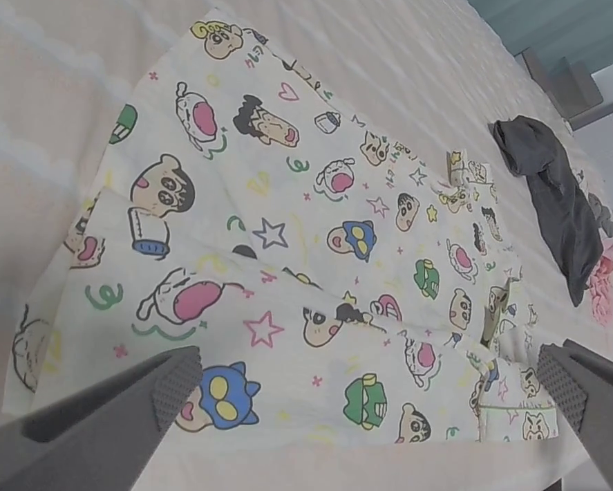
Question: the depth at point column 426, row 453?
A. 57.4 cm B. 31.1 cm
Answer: B.

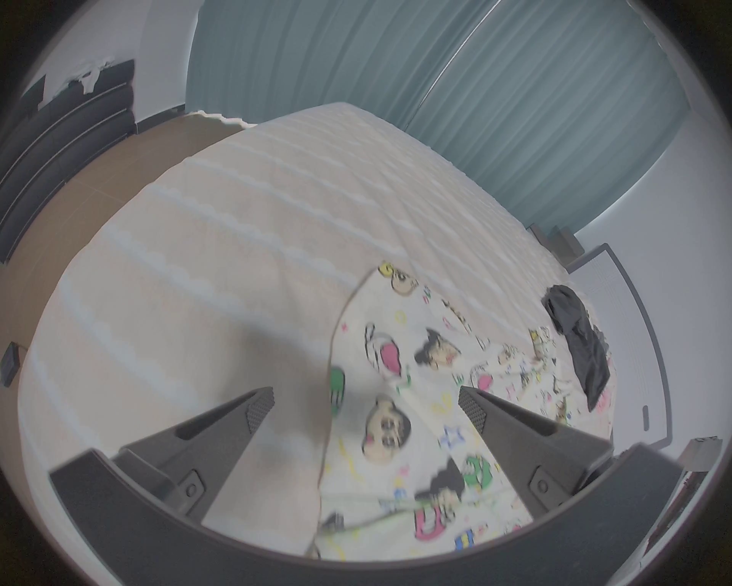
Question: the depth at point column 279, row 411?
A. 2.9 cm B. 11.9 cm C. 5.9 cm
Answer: B.

